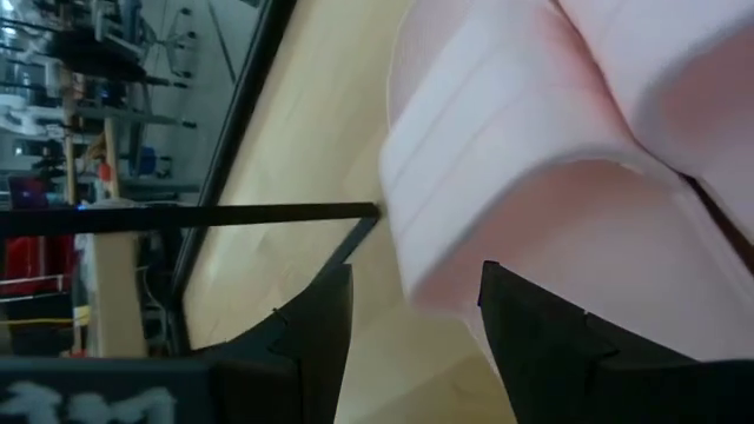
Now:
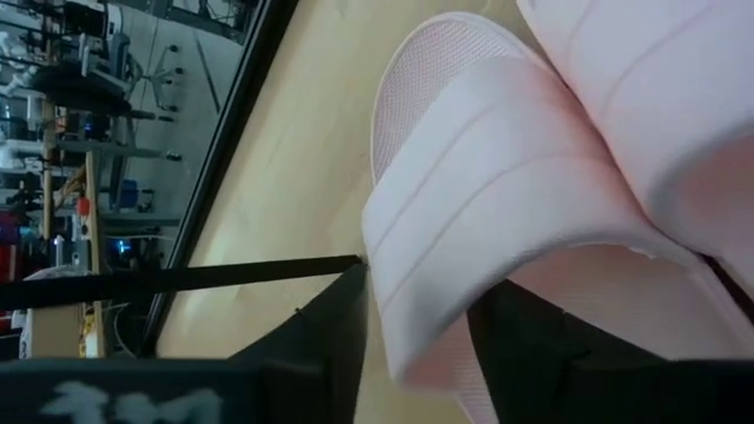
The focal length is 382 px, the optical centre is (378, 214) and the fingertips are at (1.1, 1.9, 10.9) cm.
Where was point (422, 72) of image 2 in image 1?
[436, 19]
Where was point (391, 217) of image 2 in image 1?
[409, 152]
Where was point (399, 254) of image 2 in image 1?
[417, 185]
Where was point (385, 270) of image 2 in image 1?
[404, 199]
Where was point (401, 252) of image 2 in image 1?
[418, 183]
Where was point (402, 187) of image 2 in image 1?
[414, 126]
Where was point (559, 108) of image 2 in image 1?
[562, 46]
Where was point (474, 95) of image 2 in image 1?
[482, 34]
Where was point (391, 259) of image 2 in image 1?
[410, 189]
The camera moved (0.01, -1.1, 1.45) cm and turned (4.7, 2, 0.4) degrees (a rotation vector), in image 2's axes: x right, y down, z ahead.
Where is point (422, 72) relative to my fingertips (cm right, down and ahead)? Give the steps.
In image 1: (436, 19)
Lens distortion: small, but the point shifts too little to triangulate reliably
Estimated depth ≈ 15.0 cm
Right of the camera = (x - centre x) × depth / focal length = (422 - 378) × 15.0 / 382 = 1.7 cm
Down from the camera = (y - centre y) × depth / focal length = (72 - 214) × 15.0 / 382 = -5.6 cm
From the fingertips = (right, down, depth) - fingertips = (1.7, -5.6, 15.0) - (1.1, 1.9, 10.9) = (0.6, -7.5, 4.1) cm
Would closing now pinch that exact spot? no
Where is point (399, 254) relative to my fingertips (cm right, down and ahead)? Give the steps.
In image 1: (417, 185)
Lens distortion: small
Without the rotation = (417, 185) rotated by (-4.7, -2, -0.4) degrees = (403, 216)
Disparity in y = 216 - 254 = -38 px
Pixels from centre = 216 - 214 = 2 px
Depth = (focal length × move down - pixels from centre × move ahead) / disparity = (382 × (-1.1) - 2 × 1.45) / (-38) = (-420.2 - 2.9) / (-38) = -423.1 / (-38) = 11.1 cm
Right of the camera = (x - centre x) × depth / focal length = (399 - 378) × 11.1 / 382 = 0.6 cm
Down from the camera = (y - centre y) × depth / focal length = (254 - 214) × 11.1 / 382 = 1.2 cm
From the fingertips = (right, down, depth) - fingertips = (0.6, 1.2, 11.1) - (1.1, 1.9, 10.9) = (-0.5, -0.7, 0.2) cm
Would closing now pinch that exact spot? yes
